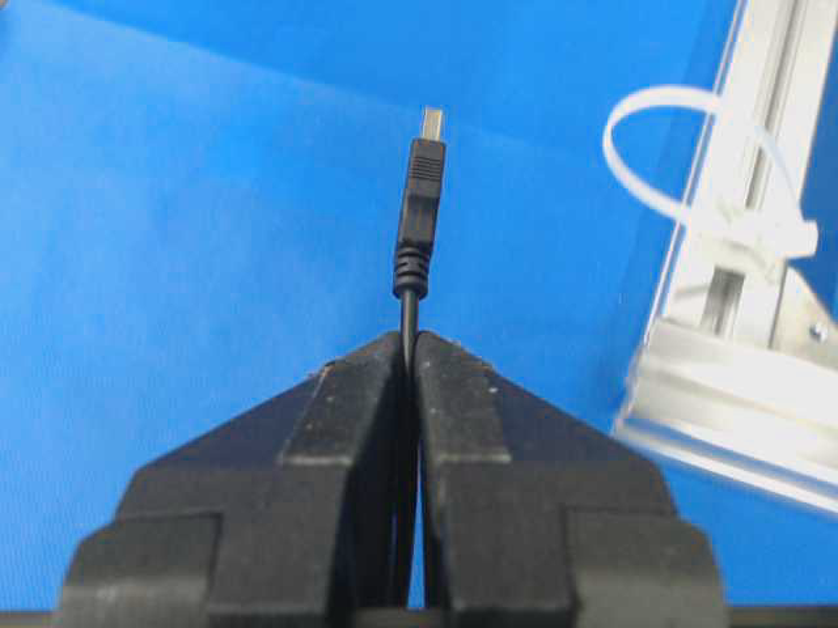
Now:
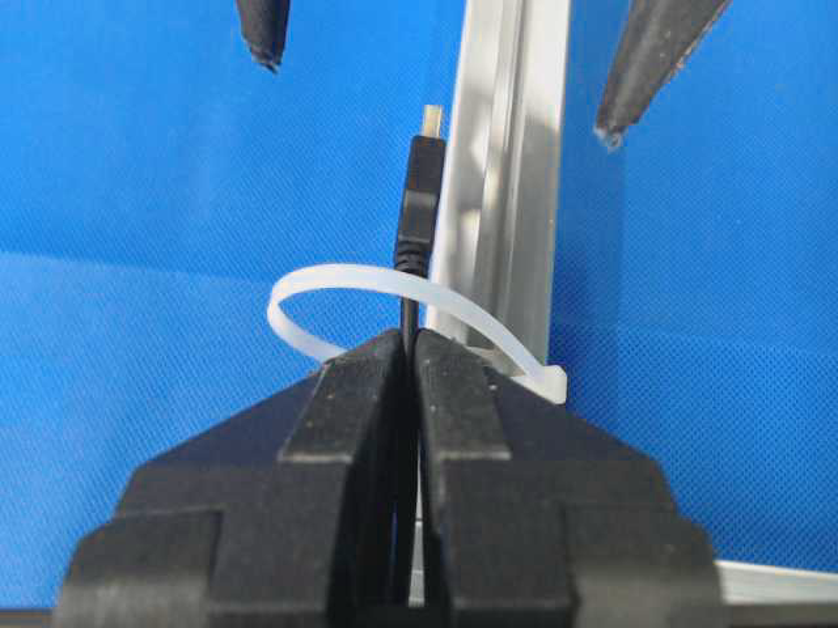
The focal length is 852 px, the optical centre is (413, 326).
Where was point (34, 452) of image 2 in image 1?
[350, 238]
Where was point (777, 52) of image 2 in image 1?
out of view
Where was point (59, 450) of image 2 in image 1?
[370, 241]
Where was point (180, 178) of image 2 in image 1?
[485, 56]
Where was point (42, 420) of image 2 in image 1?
[358, 217]
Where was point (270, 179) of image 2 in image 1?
[559, 69]
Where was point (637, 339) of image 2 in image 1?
out of view
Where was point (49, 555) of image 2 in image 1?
[355, 314]
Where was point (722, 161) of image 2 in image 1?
out of view
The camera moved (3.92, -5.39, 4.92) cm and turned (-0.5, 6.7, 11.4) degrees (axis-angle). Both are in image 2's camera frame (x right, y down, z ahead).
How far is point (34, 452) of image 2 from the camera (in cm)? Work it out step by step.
Same point in image 1: (350, 238)
Lens distortion: small
With the camera's turn undone = (350, 238) rotated by (0.5, -6.7, -11.4) degrees = (232, 253)
Parallax in y = 253 - 452 = -199 px
Pixels from centre = 253 - 326 = -73 px
Depth = (focal length * move down - pixels from centre * move ahead) / parallax = (852 * (-5.39) - (-73) * 4.92) / (-199) = (-4592.28 - (-359.16)) / (-199) = -4233.12 / (-199) = 21.3 cm
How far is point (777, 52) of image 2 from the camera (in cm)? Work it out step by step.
Same point in image 1: out of view, so can't triangulate
Estimated depth: about 26.9 cm
